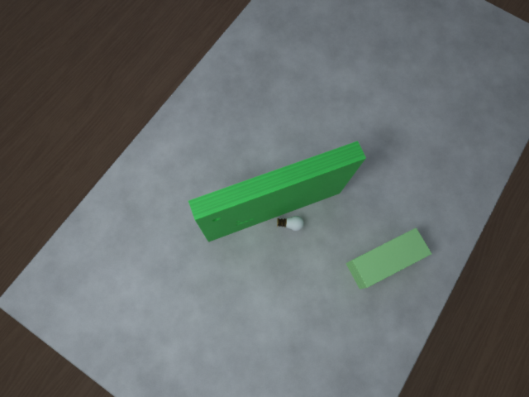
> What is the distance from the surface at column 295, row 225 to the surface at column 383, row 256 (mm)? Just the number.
132
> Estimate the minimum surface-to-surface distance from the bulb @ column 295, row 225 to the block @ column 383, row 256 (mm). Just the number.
83
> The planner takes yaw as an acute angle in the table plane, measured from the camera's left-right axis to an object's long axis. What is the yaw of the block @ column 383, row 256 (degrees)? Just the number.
26
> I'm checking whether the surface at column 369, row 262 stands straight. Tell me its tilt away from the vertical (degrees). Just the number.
90
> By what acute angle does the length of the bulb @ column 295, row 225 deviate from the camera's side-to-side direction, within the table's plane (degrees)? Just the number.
2
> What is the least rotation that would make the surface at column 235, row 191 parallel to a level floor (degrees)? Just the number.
0
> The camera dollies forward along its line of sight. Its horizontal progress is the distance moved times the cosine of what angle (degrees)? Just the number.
74
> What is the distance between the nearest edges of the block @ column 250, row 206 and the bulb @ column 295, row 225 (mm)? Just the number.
4
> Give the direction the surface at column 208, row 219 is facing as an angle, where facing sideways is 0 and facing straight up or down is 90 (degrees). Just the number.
0
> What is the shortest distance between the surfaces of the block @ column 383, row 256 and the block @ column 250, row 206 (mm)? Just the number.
99
